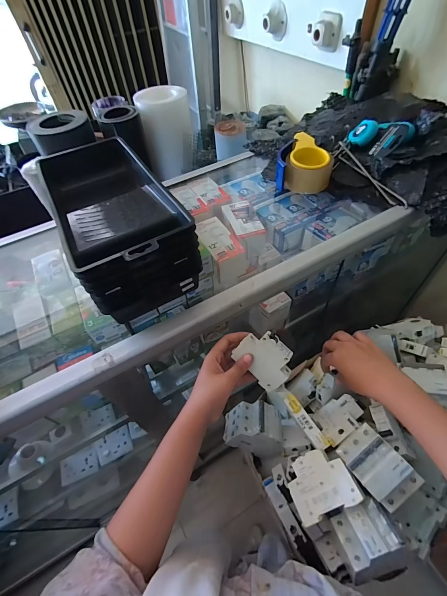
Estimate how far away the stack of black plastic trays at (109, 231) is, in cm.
46.2
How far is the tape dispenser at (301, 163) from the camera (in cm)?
62.8
